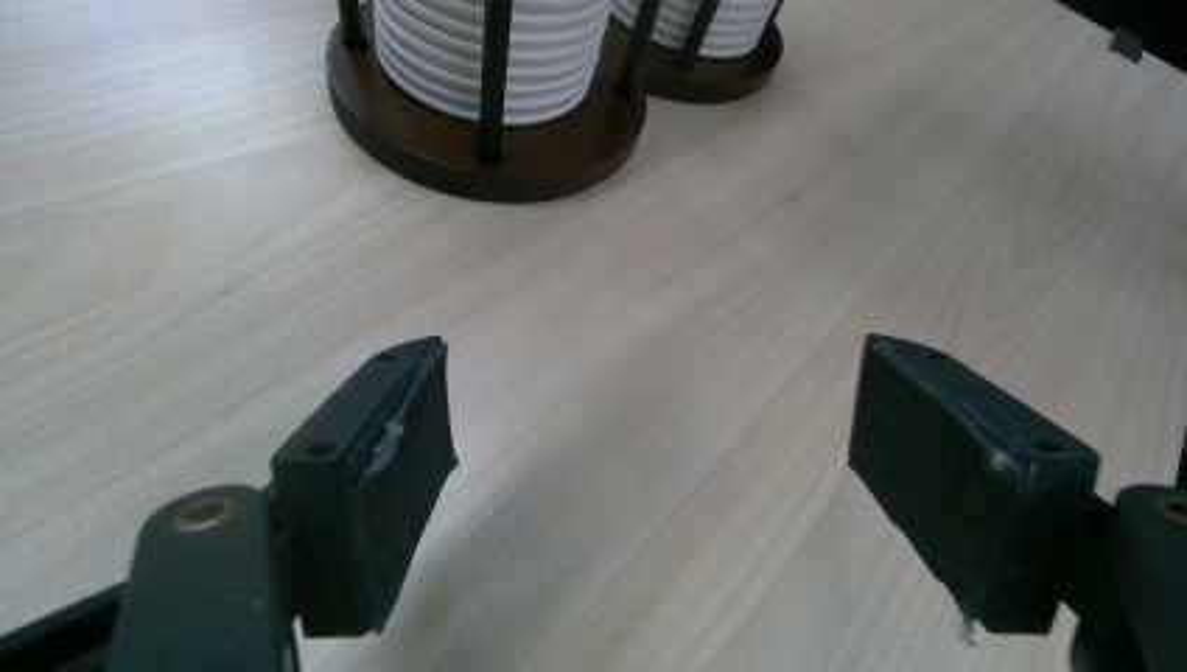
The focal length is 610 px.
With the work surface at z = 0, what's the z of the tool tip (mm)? 41
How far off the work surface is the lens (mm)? 133
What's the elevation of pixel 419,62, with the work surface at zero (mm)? 25
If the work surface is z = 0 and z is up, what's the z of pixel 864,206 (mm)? 0
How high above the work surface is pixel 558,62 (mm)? 33
